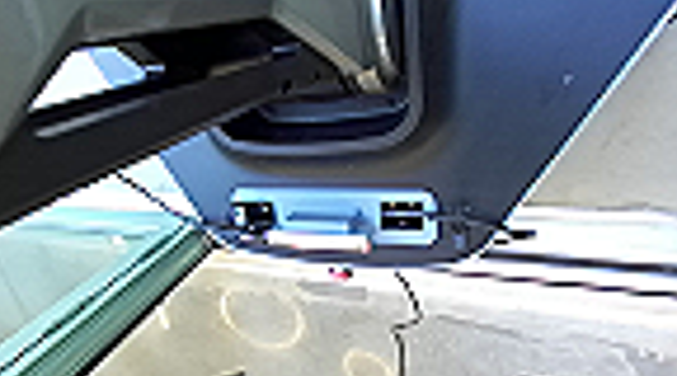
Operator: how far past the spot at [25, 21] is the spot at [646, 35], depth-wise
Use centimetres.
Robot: About 19.6 centimeters
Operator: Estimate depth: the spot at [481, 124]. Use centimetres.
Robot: About 35.0 centimeters
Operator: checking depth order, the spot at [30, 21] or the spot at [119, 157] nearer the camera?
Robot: The spot at [30, 21]
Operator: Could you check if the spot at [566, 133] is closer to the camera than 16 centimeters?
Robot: No
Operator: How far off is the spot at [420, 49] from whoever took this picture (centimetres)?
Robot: About 34.1 centimeters
